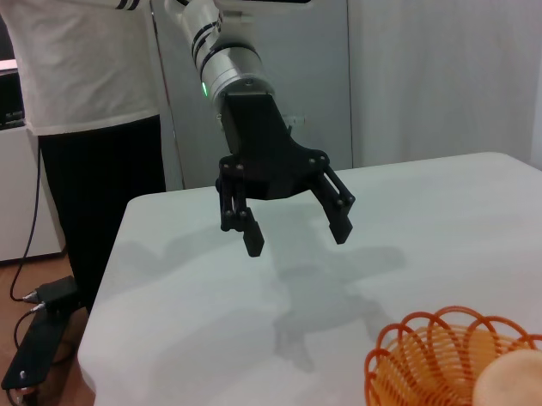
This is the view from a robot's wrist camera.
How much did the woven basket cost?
Can't tell from the photo.
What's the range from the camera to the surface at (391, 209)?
67 cm
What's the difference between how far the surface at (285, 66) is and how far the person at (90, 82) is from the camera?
78 cm
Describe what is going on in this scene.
A robot arm with a black two-fingered gripper hangs over a white table. An orange woven basket with a round, pale item in it sits at the lower right. Someone in a white top and black trousers is at the left, with their head out of view.
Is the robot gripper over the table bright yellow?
No, the gripper over the table is black.
